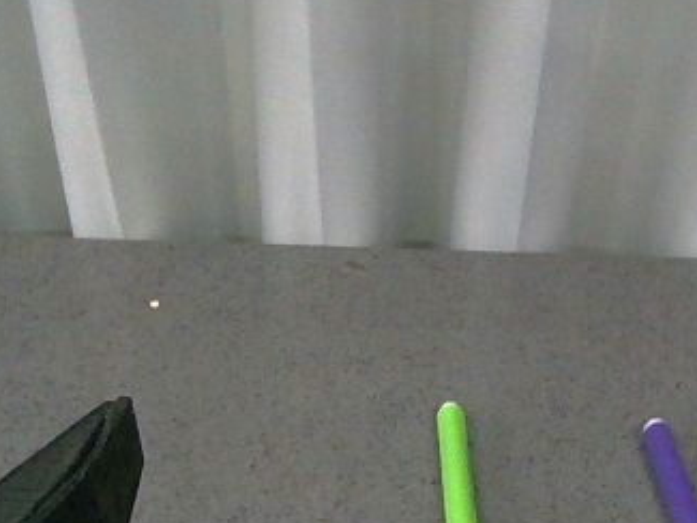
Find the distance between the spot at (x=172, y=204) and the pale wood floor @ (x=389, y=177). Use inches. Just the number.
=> No pale wood floor in view.
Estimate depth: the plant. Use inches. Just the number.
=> No plant visible.
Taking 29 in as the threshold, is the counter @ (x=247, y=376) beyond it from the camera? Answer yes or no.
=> No.
